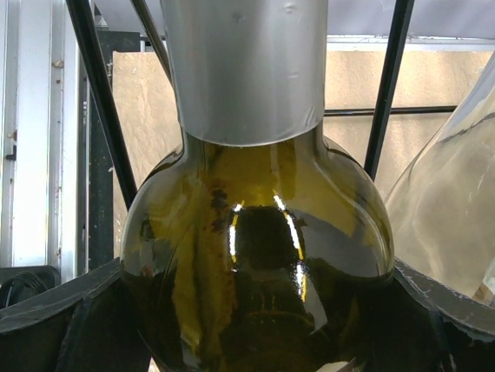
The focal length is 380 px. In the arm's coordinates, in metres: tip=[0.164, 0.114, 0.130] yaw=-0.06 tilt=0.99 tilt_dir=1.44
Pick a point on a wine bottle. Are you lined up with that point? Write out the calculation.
Wine bottle: at (256, 257)
Spot straight below the gripper: (265, 247)
Offset right in the image ≈ -0.007 m
Offset up in the image ≈ -0.001 m
Image right, in the arm's axes = (cos(yaw), sin(yaw)) = (cos(-0.06), sin(-0.06)) = (0.998, -0.060)
Image up, in the arm's axes = (-sin(yaw), cos(yaw)) = (0.060, 0.998)
Move = offset right × image right + offset up × image up = -0.007 × (0.998, -0.060) + (-0.001) × (0.060, 0.998) = (-0.007, -0.001) m
Goal = tip + move = (0.164, 0.114) + (-0.007, -0.001) = (0.157, 0.113) m
Distance to move = √((-0.007)² + (-0.001)²) = 0.007 m
Lined up (within 0.02 m)? 0.007 < 0.02, so yes
